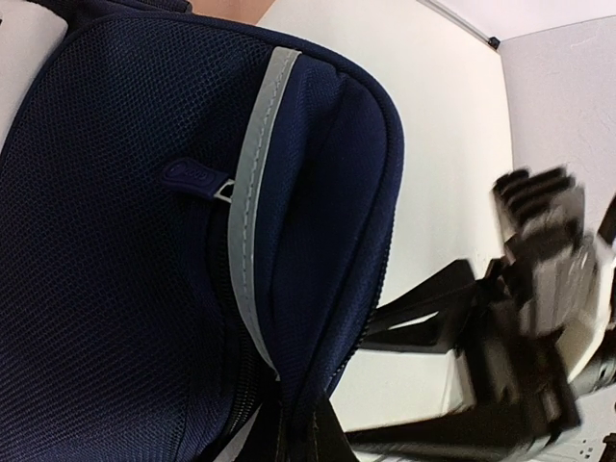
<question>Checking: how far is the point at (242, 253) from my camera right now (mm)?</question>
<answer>About 100 mm</answer>
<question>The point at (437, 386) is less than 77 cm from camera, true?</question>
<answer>Yes</answer>
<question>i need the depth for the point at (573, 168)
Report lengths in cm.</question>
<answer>About 47.8 cm</answer>
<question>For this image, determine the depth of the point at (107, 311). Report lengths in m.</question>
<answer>About 0.103 m</answer>
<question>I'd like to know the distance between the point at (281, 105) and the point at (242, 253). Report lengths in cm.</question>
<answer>About 4.8 cm</answer>
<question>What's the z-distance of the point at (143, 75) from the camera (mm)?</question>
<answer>About 107 mm</answer>
